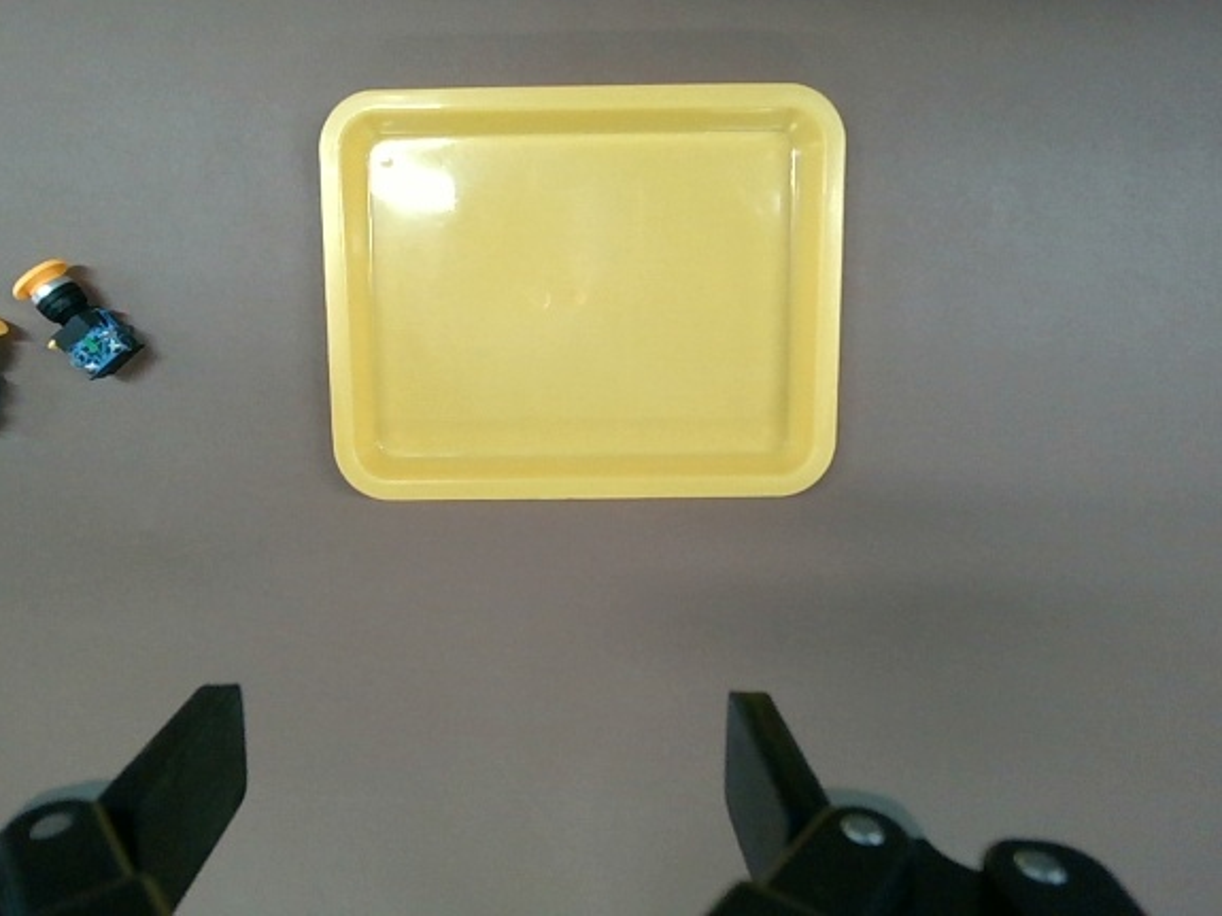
Can you estimate how wide the yellow tray located at (581, 279) actually is (cm)? Round it.

33 cm

How far away from the viewer does the yellow tray located at (581, 279) sit (cm)? Round it.

56 cm

